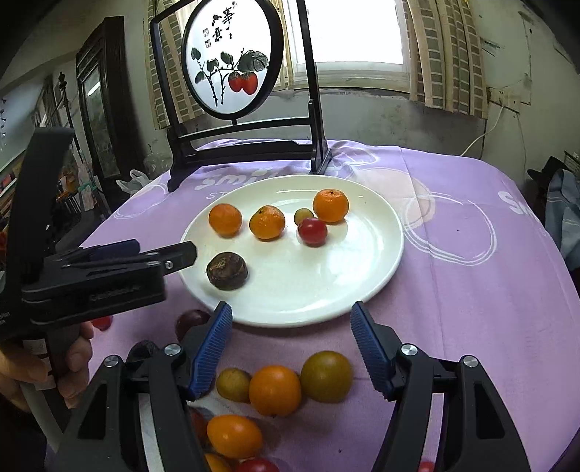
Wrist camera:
1. Depth reading at pixel <235, 245>?
27.5 cm
2. What is the distance between the camera and pixel <134, 338>?
18.5 cm
3. Need depth of pixel <138, 218> from the camera.
38.3 cm
4. depth of pixel <195, 368>
6.7 cm
5. Determine the distance from pixel <183, 167> to pixel <208, 282>.
40.1 cm
6. Guess how far pixel <149, 160> is from the lens.
130.7 cm
